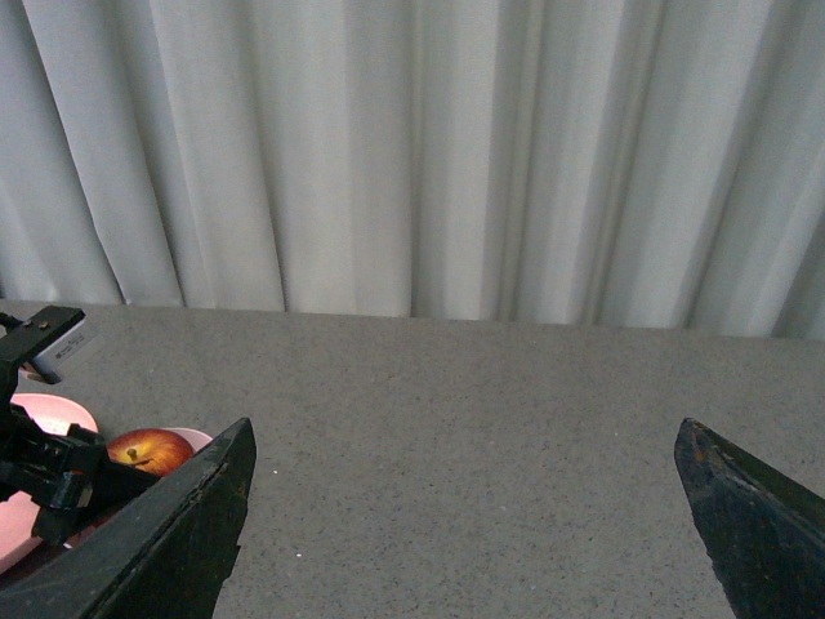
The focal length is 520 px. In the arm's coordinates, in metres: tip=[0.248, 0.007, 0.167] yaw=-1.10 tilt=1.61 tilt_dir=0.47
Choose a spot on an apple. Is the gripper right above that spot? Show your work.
Apple: at (150, 451)
Where the gripper would land: below the image
Error right in the image ≈ -0.224 m
Error up in the image ≈ 0.232 m
Image right, in the arm's axes = (cos(yaw), sin(yaw)) = (cos(-1.10), sin(-1.10)) = (0.454, -0.891)
Image up, in the arm's axes = (-sin(yaw), cos(yaw)) = (0.891, 0.454)
Move = error right × image right + error up × image up = -0.224 × (0.454, -0.891) + 0.232 × (0.891, 0.454) = (0.105, 0.305) m
New position = tip + move = (0.248, 0.007) + (0.105, 0.305) = (0.353, 0.312) m
Length of the move = √(0.105² + 0.305²) = 0.323 m
Lined up (within 0.02 m)? 0.323 ≥ 0.02, so no
